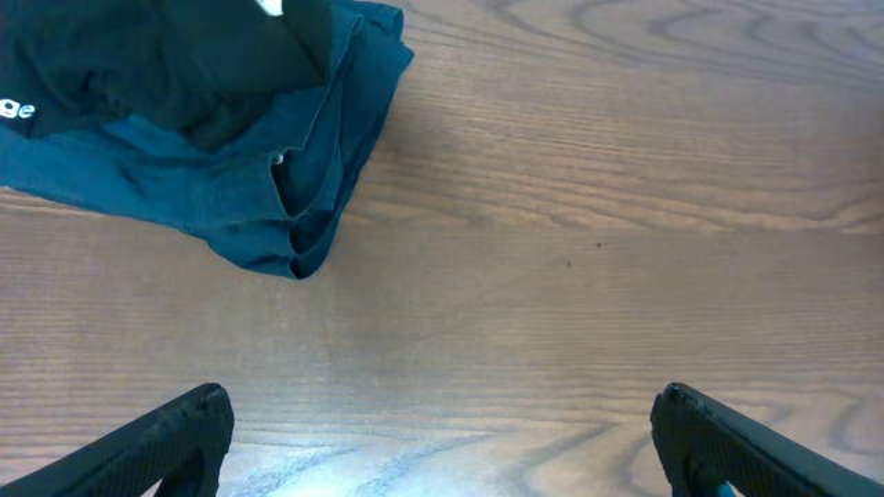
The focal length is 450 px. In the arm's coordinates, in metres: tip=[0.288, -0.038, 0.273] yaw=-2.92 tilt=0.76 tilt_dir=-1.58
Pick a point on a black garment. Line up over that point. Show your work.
Black garment: at (188, 62)
Spot straight below the gripper: (366, 384)
Offset right in the picture ≈ -0.130 m
Offset up in the picture ≈ 0.198 m
Picture right, in the arm's axes = (cos(yaw), sin(yaw)) = (cos(-2.92), sin(-2.92)) = (-0.976, -0.220)
Picture up, in the arm's axes = (-sin(yaw), cos(yaw)) = (0.220, -0.976)
Move = offset right × picture right + offset up × picture up = -0.130 × (-0.976, -0.220) + 0.198 × (0.220, -0.976) = (0.170, -0.165) m
New position = tip + move = (0.288, -0.038) + (0.170, -0.165) = (0.458, -0.203) m
Length of the move = √(0.170² + (-0.165)²) = 0.237 m
Already lined up (within 0.02 m)? 0.237 ≥ 0.02, so no
